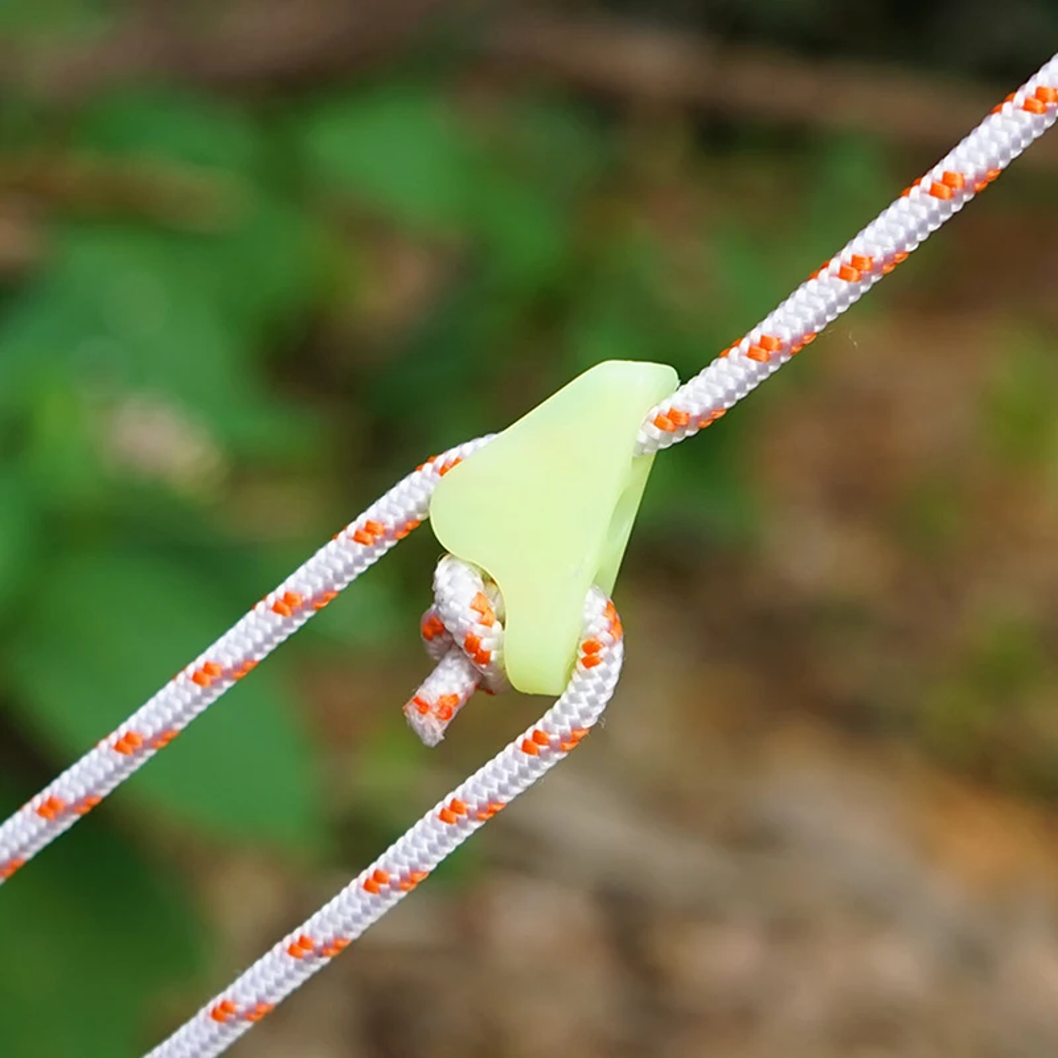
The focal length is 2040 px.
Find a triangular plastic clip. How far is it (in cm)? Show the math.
Location: (554, 511)
Endpoints: (507, 672), (612, 360)
Apparent size = √((612 − 507)² + (672 − 360)²) = 329 px
Actual size ≈ 2.9 cm
Depth = focal length × actual size / apparent size = 2040 × 2.9 / 329 = 18.0 cm
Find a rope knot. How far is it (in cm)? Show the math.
Location: (458, 647)
Endpoints: (435, 745), (475, 568)
Apparent size = √((475 − 435)² + (745 − 568)²) = 181 px
Actual size ≈ 1.6 cm
Depth = focal length × actual size / apparent size = 2040 × 1.6 / 181 = 18.0 cm
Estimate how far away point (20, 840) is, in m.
0.205
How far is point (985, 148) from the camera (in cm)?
17.3
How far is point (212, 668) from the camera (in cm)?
19.4
